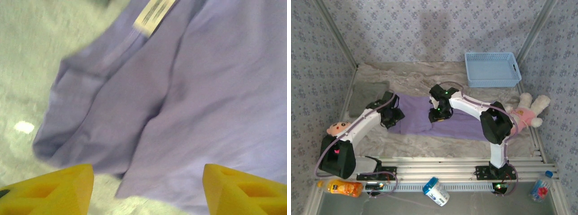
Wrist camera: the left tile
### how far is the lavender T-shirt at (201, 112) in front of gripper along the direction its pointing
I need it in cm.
approximately 9.0 cm

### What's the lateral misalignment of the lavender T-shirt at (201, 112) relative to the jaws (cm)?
right 5.5 cm

